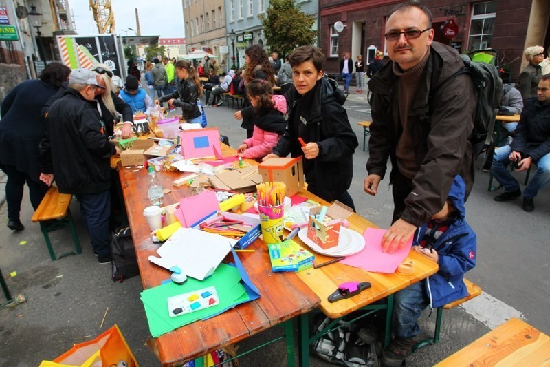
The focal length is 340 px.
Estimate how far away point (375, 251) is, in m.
1.66
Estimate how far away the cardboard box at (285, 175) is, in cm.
233.6
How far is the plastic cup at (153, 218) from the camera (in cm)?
203.5
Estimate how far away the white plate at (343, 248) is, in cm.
178.0
